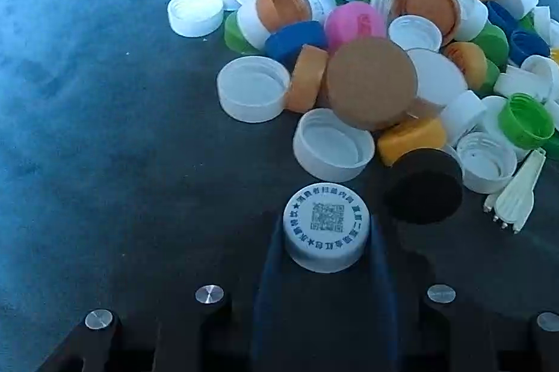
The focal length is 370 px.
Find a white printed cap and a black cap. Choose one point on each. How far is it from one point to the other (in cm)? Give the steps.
White printed cap: pixel (327, 227), depth ≈ 11.6 cm
Black cap: pixel (426, 185), depth ≈ 13.2 cm
Offset across the image ≈ 3.9 cm
Depth offset = 13.2 - 11.6 = 1.6 cm
Total distance = √(offset across the image² + depth offset²) = √(3.9² + 1.6²) = 4.2 cm
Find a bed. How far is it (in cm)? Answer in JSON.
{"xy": [20, 86], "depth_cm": 14.9}
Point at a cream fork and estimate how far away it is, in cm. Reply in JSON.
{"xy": [516, 191], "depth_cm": 15.1}
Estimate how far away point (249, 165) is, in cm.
14.6
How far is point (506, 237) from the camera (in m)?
0.143
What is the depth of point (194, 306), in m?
0.073
